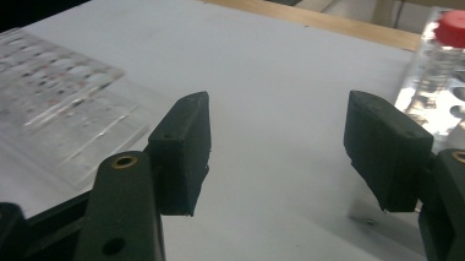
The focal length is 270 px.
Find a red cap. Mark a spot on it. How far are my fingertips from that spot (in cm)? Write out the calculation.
Where the fingertips would meet: pixel (280, 129), depth ~ 11.2 cm
Red cap: pixel (458, 27), depth ~ 13.3 cm
Forward = object depth - fingertip depth = 13.3 - 11.2 = 2.1 cm
Right of the fingertips ~ 9.1 cm
Down from the fingertips ~ -5.0 cm
Straight-line distance = sqrt(forward**2 + right**2 + down**2) = sqrt(2.1**2 + 9.1**2 + (-5.0)**2) = 10.6 cm
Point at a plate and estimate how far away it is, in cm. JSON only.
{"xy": [54, 108], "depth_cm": 18.7}
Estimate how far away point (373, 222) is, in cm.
18.6
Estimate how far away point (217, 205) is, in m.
0.208
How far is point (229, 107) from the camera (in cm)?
28.8
